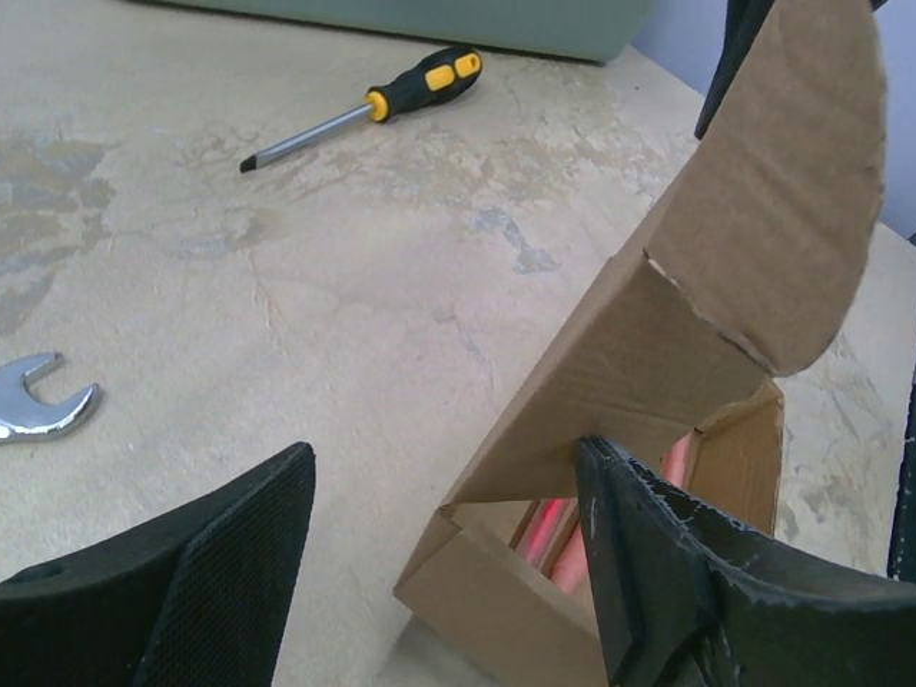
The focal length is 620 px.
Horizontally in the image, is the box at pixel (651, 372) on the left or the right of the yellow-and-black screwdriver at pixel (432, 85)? right
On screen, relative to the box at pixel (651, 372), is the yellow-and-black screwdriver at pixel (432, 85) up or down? up
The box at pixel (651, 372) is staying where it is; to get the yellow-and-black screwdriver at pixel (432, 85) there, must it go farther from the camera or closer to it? closer
